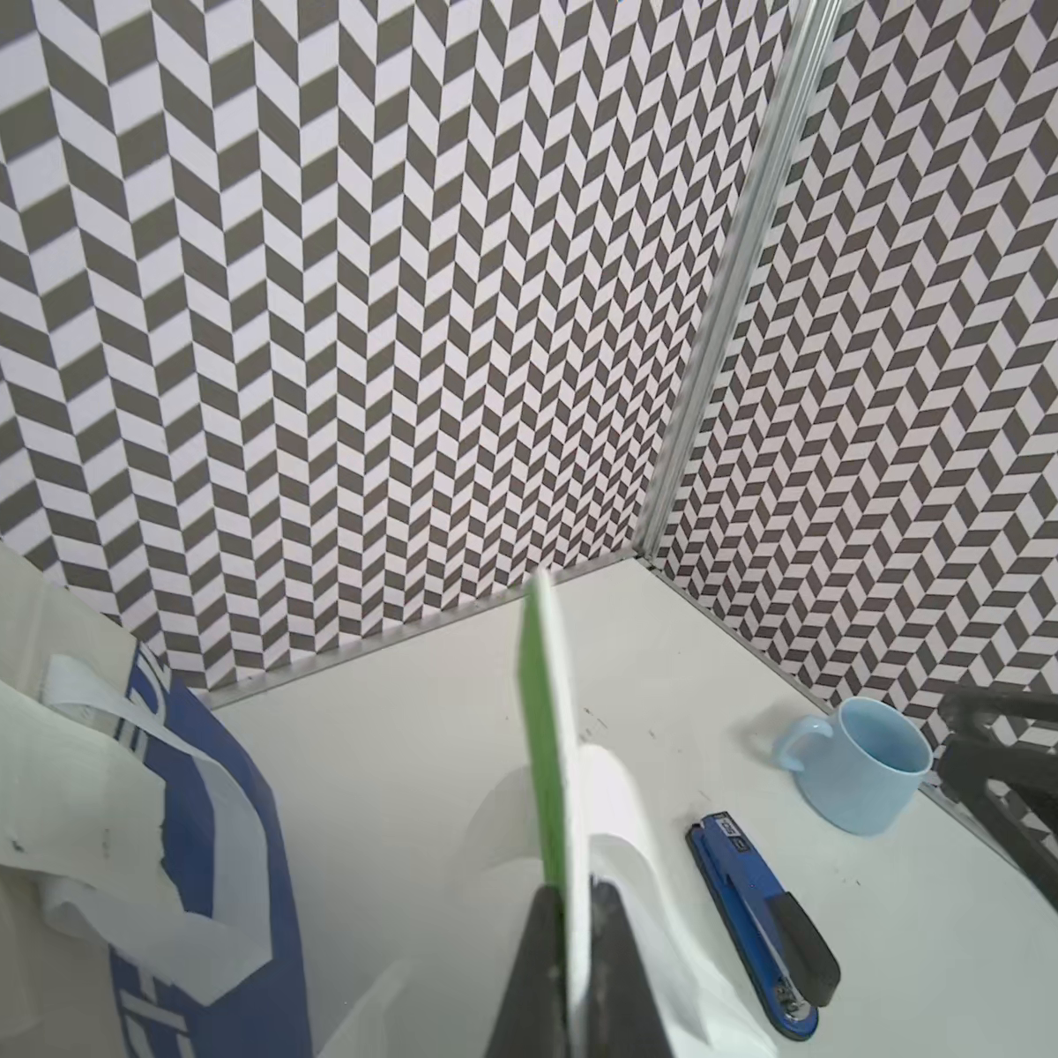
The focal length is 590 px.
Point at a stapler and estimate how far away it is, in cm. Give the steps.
Position in the image: (758, 921)
Edge pixels: (732, 938), (800, 907)
Span in the image = sqrt((800 - 732)^2 + (938 - 907)^2) = 75 px
True span ≈ 5.8 cm
Depth = focal length * true span / span in the image = 590 * 5.8 / 75 = 45.6 cm
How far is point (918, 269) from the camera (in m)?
0.58
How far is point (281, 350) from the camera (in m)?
0.43
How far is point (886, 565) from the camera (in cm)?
67.0
